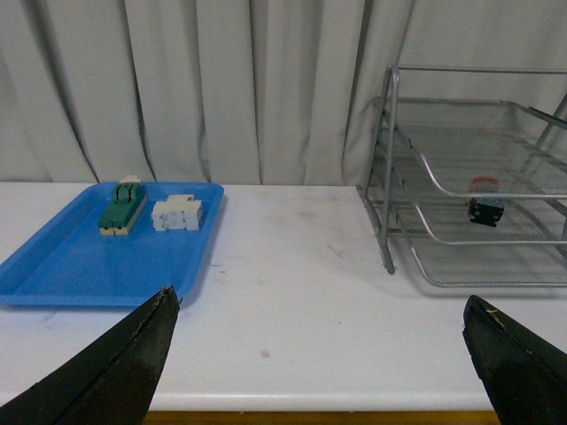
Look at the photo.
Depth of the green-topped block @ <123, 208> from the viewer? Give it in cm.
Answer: I'd estimate 58.9 cm.
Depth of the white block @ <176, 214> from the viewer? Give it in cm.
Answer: I'd estimate 56.9 cm.
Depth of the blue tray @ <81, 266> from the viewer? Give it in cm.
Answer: I'd estimate 51.6 cm.
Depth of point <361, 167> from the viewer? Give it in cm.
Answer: I'd estimate 70.7 cm.
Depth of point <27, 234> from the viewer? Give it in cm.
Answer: I'd estimate 58.9 cm.
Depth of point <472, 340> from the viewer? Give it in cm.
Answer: I'd estimate 9.4 cm.
